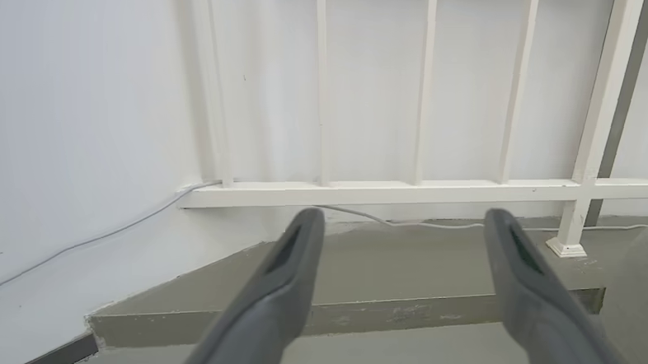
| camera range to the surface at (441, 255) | 89cm. |
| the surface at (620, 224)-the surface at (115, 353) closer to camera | The surface at (115, 353). |
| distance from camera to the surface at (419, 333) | 76cm. |
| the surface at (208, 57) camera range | 73cm. |
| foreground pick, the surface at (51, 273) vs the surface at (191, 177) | The surface at (51, 273). |
